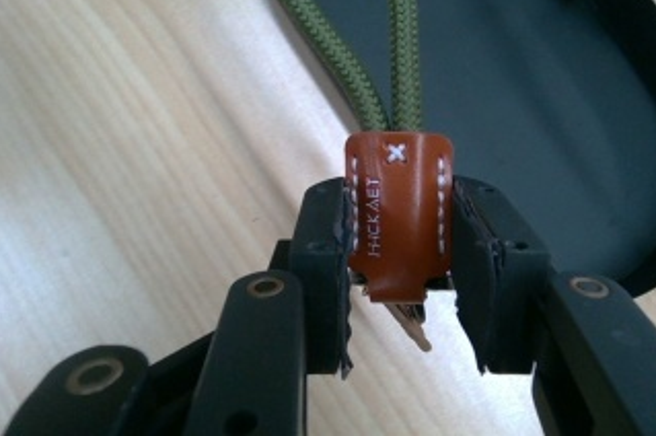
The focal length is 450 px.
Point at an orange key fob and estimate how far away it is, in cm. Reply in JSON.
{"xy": [399, 163], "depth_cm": 9.6}
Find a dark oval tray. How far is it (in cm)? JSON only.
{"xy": [572, 103], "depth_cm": 24.0}
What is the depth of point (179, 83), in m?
0.221
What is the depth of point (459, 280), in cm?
9.3
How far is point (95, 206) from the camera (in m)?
0.207
